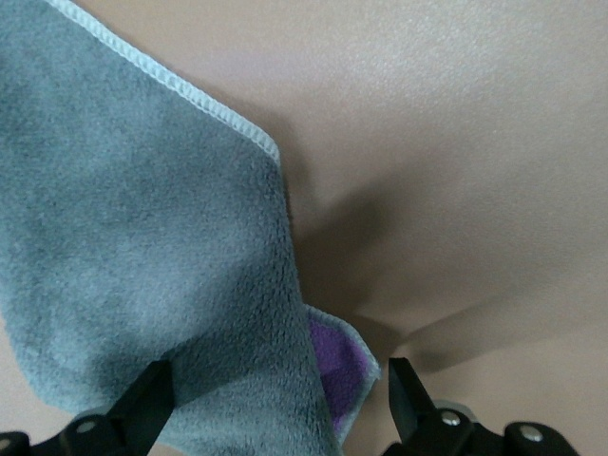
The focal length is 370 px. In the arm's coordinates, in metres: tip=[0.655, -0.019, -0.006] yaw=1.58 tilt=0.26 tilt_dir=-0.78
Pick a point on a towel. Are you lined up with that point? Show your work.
Towel: at (142, 248)
Where the gripper would land: (282, 363)
Offset right in the picture ≈ -0.052 m
Offset up in the picture ≈ 0.055 m
Picture right, in the arm's axes = (cos(yaw), sin(yaw)) = (cos(1.58), sin(1.58)) = (-0.009, 1.000)
Picture up, in the arm's axes = (-sin(yaw), cos(yaw)) = (-1.000, -0.009)
Move = offset right × picture right + offset up × picture up = -0.052 × (-0.009, 1.000) + 0.055 × (-1.000, -0.009) = (-0.055, -0.052) m
New position = tip + move = (0.655, -0.019) + (-0.055, -0.052) = (0.600, -0.071) m
Distance to move = √((-0.055)² + (-0.052)²) = 0.076 m
Lined up (within 0.02 m)? 0.076 ≥ 0.02, so no
